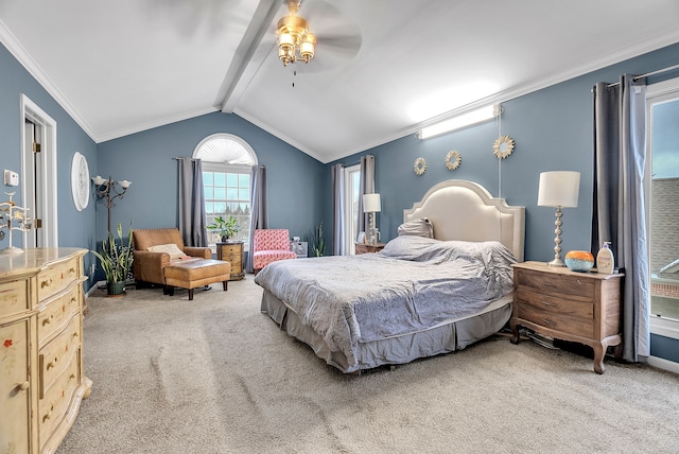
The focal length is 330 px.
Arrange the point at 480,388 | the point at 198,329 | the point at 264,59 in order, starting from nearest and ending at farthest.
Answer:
the point at 480,388 < the point at 198,329 < the point at 264,59

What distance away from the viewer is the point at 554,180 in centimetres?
271

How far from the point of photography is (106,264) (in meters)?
4.55

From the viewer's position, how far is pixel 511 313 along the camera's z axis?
3.01m

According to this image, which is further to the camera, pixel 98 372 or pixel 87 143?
pixel 87 143

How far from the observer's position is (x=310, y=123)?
5.83 meters

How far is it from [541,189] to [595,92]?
33.8 inches

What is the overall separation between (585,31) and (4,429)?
408cm

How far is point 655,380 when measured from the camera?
2.25 m

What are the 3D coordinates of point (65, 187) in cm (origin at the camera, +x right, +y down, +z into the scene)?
(-312, -45, 380)

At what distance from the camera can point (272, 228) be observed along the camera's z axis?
682cm

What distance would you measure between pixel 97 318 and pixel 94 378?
1602 millimetres

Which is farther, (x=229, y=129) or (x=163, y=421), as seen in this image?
(x=229, y=129)

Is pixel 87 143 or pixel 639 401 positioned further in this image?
pixel 87 143

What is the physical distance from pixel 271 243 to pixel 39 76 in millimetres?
4096

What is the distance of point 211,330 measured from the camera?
127 inches

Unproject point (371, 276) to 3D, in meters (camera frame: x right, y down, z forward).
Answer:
(0.28, 0.42, 2.86)

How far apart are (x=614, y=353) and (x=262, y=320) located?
10.1 ft

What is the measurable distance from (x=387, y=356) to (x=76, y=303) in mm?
1973

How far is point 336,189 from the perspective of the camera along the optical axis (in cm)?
650

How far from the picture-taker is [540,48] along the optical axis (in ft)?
9.32

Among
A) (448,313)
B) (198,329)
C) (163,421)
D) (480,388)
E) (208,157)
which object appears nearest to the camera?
(163,421)

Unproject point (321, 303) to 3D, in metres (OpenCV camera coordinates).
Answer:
(-0.12, 0.54, 2.34)
